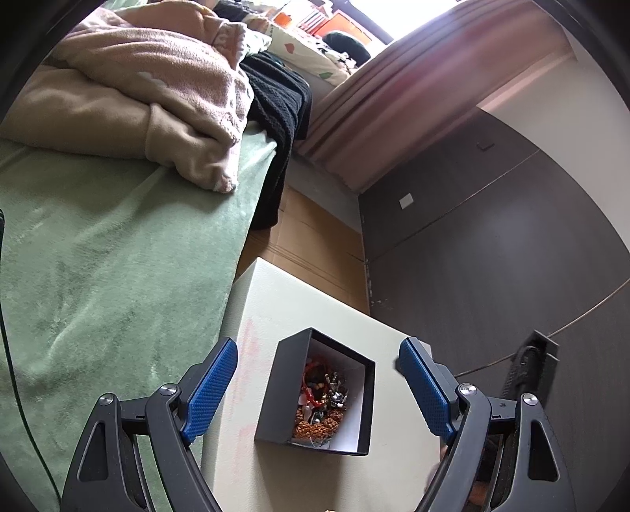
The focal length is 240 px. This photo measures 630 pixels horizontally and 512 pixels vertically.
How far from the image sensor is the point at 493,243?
764 mm

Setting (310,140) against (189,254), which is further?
(310,140)

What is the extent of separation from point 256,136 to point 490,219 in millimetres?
933

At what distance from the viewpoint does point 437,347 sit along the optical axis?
79.6 cm

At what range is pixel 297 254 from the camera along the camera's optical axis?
102.3cm

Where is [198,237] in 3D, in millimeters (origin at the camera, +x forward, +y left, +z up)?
(255, 137, 42)

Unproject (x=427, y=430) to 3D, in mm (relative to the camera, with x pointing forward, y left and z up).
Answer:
(359, -212, -301)

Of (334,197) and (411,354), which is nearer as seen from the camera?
(411,354)

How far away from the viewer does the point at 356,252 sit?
1.355m

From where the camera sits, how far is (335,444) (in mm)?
226

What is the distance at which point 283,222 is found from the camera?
1.063 metres

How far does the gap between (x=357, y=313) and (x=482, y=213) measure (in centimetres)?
86.7

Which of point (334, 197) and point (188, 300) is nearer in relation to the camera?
point (188, 300)

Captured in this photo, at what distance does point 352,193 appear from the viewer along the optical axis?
1698mm

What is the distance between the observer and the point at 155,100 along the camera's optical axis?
0.621 feet

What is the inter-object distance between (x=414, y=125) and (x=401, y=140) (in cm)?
13.9

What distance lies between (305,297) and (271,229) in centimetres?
72.7

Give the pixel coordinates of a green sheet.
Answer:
(98, 256)
